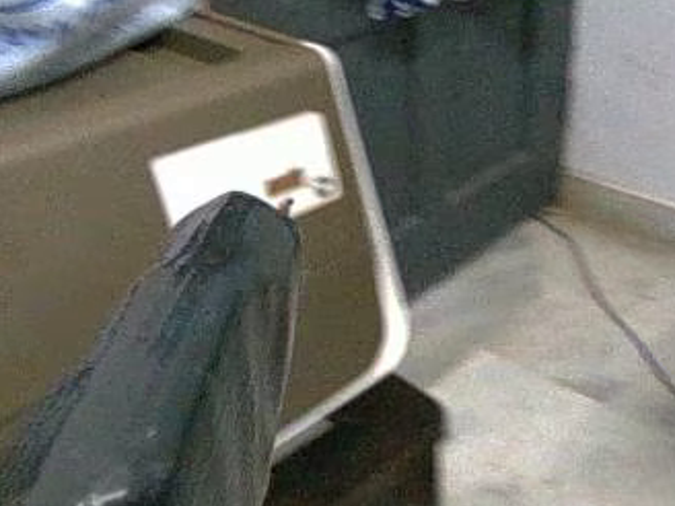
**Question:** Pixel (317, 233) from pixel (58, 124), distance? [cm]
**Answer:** Best guess: 15 cm.

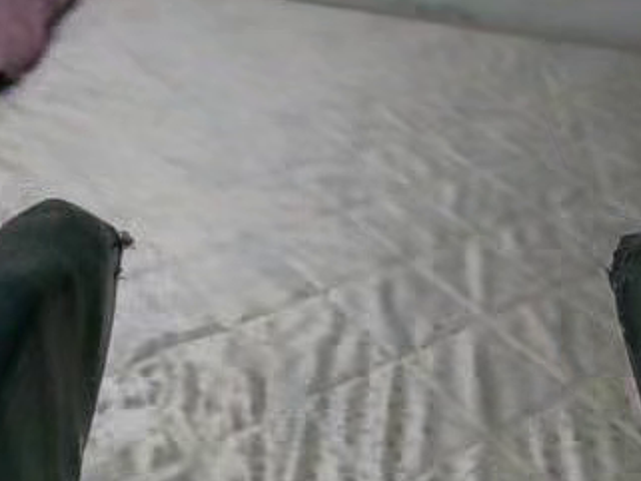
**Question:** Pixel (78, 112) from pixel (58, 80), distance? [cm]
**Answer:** Best guess: 9 cm.

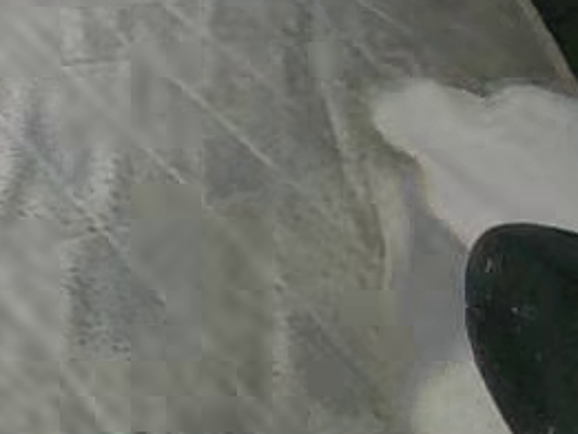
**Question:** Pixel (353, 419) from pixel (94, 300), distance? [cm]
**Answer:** Best guess: 18 cm.

